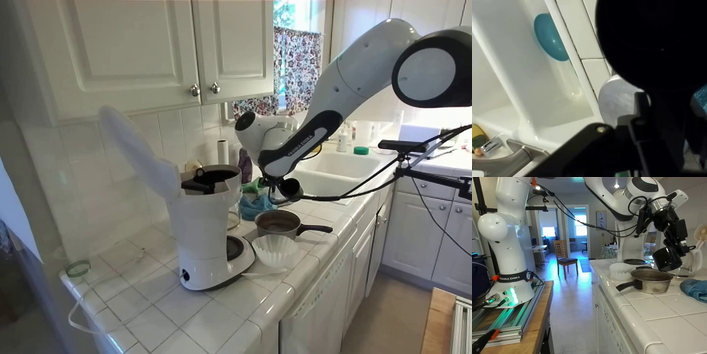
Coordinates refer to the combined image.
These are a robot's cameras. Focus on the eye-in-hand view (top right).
The estimated depth of the sink @ (494, 63) from the camera is 0.817 meters.
Of the spot at (498, 140) and the bowl @ (550, 37), the more remote from the camera is the spot at (498, 140).
The range from the camera to the spot at (562, 17) is 0.441 meters.
The estimated depth of the spot at (484, 17) from the camera is 0.760 meters.
Relative to the camera, the spot at (487, 2) sits at a depth of 0.744 meters.
In camera coordinates, the spot at (550, 7) has a depth of 0.443 meters.
The photo places the spot at (495, 39) at a depth of 0.794 meters.
